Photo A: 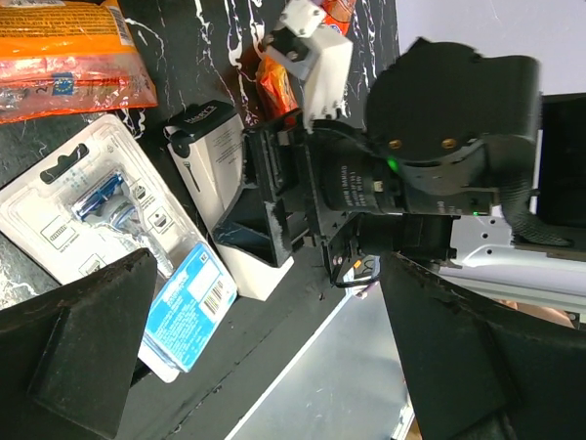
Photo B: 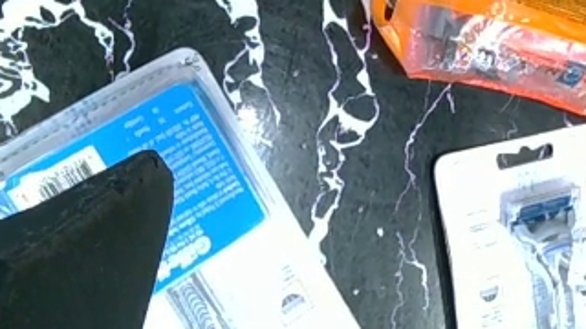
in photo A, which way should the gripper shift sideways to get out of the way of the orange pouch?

Right.

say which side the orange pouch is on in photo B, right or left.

Right.

